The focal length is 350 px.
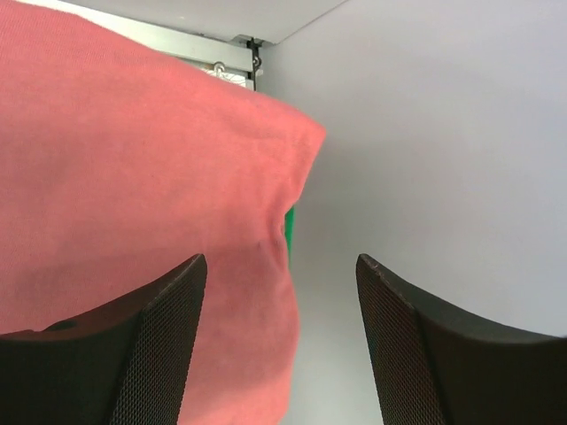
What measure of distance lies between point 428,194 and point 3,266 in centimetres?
22.3

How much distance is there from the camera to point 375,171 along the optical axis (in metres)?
0.257

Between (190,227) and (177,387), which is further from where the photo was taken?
(190,227)

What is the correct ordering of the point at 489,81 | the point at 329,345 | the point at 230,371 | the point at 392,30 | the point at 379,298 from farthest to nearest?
1. the point at 329,345
2. the point at 392,30
3. the point at 489,81
4. the point at 230,371
5. the point at 379,298

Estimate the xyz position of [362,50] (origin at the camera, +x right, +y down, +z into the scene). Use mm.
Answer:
(59, -125, 259)

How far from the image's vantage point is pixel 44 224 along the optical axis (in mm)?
134

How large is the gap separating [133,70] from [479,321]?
158 mm

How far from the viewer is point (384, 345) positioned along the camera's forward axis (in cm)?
10.8

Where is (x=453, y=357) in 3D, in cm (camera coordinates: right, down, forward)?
(3.1, 2.6, 6.4)

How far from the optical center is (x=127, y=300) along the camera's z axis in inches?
3.67

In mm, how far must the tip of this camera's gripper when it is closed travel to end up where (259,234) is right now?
41

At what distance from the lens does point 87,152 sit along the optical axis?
0.468 ft

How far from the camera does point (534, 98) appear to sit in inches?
7.00

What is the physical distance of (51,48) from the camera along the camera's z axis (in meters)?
0.134

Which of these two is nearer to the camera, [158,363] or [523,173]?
[158,363]

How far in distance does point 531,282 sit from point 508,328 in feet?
0.462

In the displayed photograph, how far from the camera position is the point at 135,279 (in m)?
0.153

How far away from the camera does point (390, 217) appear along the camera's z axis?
9.81 inches

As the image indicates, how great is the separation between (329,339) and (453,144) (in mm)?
186

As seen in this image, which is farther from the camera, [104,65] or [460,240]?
[460,240]

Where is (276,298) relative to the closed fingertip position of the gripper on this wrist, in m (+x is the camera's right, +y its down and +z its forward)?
(-0.002, 0.026, 0.041)

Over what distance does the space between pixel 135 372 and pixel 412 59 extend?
0.237 meters

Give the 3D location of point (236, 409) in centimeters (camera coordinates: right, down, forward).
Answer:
(-2.4, 9.9, 17.7)

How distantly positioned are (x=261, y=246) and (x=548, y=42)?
17.8cm

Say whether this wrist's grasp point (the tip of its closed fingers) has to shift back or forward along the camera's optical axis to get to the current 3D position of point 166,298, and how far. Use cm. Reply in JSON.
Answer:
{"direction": "back", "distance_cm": 5.0}

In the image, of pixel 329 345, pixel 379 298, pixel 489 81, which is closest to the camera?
pixel 379 298

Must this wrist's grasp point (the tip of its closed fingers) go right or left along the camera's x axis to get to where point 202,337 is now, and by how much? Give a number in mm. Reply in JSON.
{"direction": "left", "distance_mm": 38}
